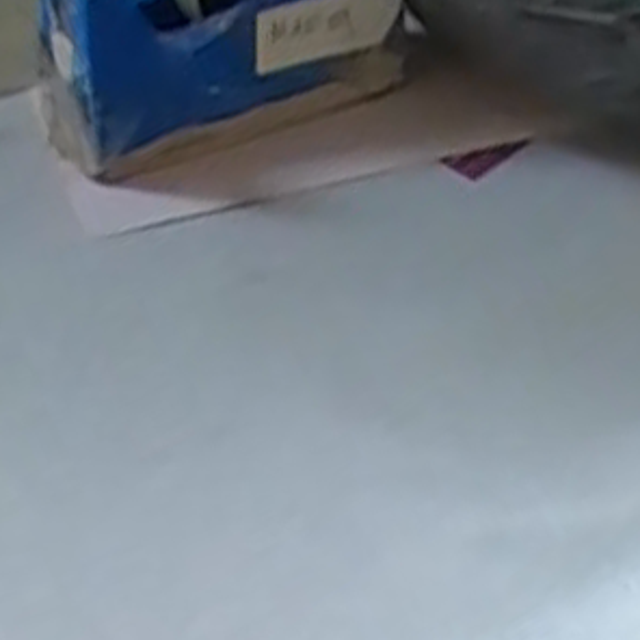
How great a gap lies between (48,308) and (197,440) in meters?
0.096

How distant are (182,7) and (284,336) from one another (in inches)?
6.27

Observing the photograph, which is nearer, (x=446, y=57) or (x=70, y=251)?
(x=70, y=251)

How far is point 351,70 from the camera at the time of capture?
2.030 feet

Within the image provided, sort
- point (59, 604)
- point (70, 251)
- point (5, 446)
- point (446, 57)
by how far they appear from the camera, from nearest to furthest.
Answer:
1. point (59, 604)
2. point (5, 446)
3. point (70, 251)
4. point (446, 57)

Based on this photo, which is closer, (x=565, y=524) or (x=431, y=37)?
(x=565, y=524)

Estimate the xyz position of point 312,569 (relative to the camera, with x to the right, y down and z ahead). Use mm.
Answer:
(-3, 85, 443)

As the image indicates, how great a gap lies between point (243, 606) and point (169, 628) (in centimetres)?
2.5

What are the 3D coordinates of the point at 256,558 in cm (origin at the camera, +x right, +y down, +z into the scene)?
(-2.2, 8.2, 44.6)

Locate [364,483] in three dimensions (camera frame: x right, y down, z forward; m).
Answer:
(0.016, 0.059, 0.473)

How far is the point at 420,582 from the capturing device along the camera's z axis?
1.466 ft

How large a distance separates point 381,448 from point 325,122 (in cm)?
18.8

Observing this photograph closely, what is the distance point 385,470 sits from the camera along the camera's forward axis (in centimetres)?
48.0

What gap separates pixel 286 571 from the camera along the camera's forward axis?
1.450 feet

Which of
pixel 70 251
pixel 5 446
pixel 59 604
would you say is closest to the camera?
pixel 59 604

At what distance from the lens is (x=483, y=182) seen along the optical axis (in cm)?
59.7

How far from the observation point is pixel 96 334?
0.520m

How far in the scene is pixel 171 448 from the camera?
0.479 m

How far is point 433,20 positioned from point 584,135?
0.087m

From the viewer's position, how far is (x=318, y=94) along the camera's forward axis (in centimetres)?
61.3

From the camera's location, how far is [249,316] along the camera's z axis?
1.738 ft
